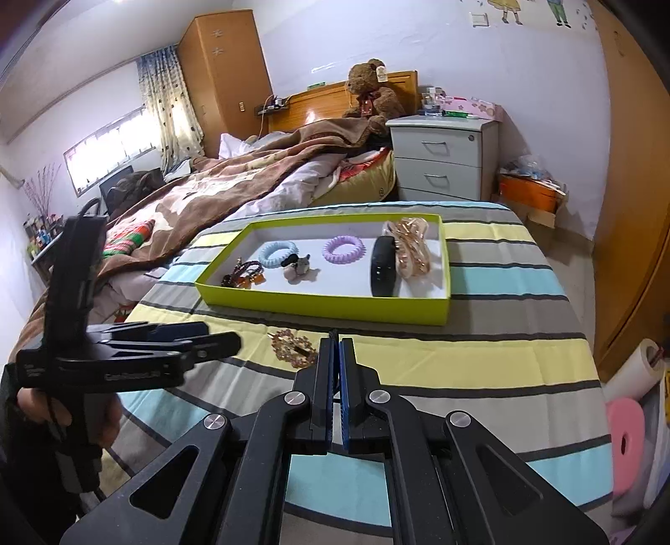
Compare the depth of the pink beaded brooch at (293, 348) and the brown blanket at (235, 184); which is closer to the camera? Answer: The pink beaded brooch
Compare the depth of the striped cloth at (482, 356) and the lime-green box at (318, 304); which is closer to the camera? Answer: The striped cloth
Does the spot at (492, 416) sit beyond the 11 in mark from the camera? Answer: No
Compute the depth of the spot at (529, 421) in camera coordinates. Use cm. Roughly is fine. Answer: 12 cm
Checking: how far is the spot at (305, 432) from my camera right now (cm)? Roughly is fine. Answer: 7 cm
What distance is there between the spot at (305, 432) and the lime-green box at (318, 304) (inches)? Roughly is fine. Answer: 6 in
